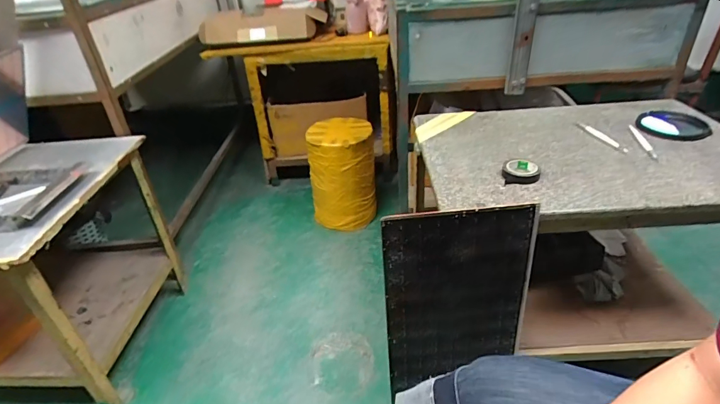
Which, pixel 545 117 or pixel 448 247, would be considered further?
pixel 545 117

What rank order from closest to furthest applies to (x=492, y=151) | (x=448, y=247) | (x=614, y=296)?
(x=448, y=247), (x=492, y=151), (x=614, y=296)

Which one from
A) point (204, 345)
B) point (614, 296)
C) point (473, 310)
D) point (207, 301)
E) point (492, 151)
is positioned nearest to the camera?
point (473, 310)

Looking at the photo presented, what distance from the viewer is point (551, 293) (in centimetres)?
94.6

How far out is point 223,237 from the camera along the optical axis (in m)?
1.44

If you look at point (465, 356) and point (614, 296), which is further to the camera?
point (614, 296)

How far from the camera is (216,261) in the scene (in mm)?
1345

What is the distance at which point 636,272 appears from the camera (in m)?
1.01

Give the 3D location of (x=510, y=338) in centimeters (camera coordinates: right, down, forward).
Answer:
(27.9, 25.3, 77.6)

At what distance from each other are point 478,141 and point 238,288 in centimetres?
80.4

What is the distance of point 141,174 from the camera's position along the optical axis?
39.27 inches

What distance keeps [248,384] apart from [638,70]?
1.22 meters

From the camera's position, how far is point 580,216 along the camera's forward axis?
66.2cm

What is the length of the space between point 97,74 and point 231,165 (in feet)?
2.71

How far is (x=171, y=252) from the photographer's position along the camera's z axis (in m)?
1.12

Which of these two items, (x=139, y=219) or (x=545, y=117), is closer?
(x=545, y=117)

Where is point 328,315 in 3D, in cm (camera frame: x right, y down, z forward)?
(-8.7, 31.2, 115.0)

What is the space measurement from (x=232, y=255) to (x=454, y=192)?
89.7 centimetres

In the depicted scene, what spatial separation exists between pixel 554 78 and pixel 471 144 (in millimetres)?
352

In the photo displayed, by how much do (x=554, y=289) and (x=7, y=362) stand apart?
1186 millimetres

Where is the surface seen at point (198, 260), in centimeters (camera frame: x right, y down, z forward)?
(-52.3, 18.9, 134.5)

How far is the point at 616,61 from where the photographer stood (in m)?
1.02

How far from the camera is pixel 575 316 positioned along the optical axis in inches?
35.48
